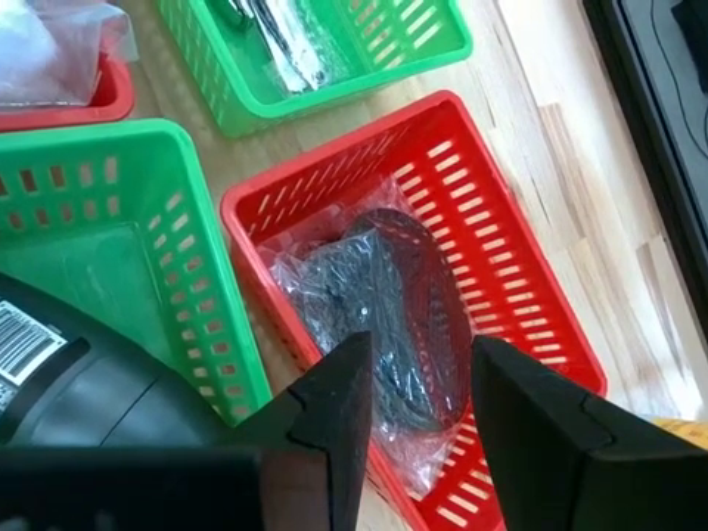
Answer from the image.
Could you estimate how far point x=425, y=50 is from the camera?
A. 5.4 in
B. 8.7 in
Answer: B
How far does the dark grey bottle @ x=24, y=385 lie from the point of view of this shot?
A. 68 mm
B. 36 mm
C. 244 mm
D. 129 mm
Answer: D
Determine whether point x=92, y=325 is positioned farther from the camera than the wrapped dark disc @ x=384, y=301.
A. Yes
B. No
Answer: B
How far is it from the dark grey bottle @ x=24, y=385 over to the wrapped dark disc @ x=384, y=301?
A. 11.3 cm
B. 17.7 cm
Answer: A
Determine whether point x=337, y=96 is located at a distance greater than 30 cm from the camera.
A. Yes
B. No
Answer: B
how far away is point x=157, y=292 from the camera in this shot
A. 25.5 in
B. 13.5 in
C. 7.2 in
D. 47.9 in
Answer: C
